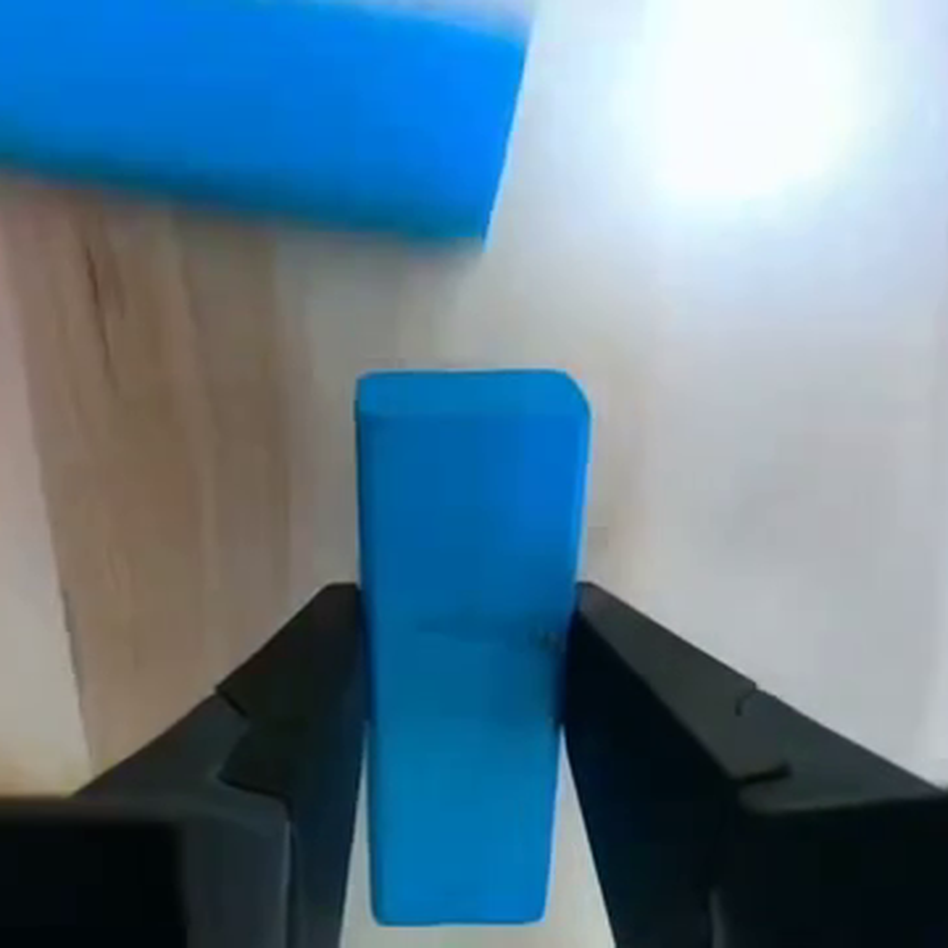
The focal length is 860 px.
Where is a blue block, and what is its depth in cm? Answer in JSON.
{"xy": [470, 435], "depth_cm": 8.6}
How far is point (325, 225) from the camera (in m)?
0.106
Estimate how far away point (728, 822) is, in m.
0.063
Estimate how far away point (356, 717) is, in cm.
9.5
